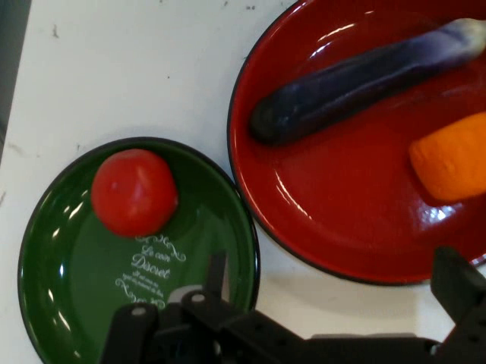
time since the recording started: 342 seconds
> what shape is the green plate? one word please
round
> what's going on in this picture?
a robot gripper is over a white surface with a tomato on a green plate, and an eggplant and an orange piece of food on a red one.
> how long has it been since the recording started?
342 seconds
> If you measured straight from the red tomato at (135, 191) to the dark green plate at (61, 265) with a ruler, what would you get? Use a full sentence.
Taking depth into account, the red tomato at (135, 191) and the dark green plate at (61, 265) are 12.5 cm apart.
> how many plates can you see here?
there are two plates.
